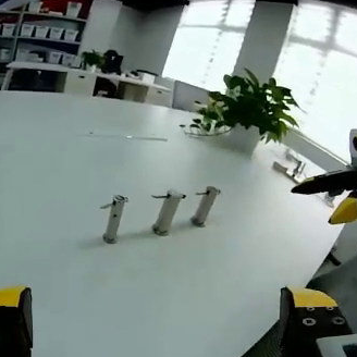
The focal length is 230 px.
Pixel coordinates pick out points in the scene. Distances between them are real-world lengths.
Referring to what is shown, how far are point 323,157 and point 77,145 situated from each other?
95.06 inches

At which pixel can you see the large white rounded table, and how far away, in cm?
(7,197), 25.9 cm

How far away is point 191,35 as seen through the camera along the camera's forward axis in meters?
3.536

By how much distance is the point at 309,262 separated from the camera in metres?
0.379

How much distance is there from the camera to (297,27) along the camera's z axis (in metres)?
2.129

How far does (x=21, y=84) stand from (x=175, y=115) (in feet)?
11.216

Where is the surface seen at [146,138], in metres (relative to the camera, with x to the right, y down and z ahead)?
(-0.097, -0.122, 0.694)

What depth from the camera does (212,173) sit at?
0.611m

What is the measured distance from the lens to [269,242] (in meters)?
0.399

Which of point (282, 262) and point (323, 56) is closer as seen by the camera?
point (282, 262)

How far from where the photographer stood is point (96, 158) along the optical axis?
46.2 centimetres

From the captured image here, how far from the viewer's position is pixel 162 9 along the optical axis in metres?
4.028

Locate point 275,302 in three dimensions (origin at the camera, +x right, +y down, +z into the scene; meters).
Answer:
(0.139, 0.167, 0.263)

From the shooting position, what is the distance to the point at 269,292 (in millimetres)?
279

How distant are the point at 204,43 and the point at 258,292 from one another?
154.67 inches

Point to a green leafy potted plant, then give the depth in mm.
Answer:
[252,105], 904 mm

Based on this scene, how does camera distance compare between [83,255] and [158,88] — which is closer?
[83,255]

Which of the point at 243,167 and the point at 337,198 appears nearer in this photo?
the point at 243,167

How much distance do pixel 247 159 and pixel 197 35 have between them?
3.496 m
